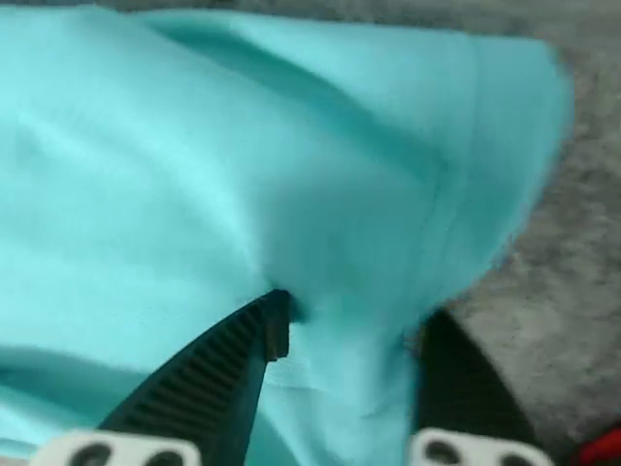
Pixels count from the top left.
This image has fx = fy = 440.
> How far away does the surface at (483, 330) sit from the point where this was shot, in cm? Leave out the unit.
12.5
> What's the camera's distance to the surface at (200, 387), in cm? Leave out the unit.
9.0
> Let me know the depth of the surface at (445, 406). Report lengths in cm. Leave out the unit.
8.6
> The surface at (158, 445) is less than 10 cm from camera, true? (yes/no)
yes
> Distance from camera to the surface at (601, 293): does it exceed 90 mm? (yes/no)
yes
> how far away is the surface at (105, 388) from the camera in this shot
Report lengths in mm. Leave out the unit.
157
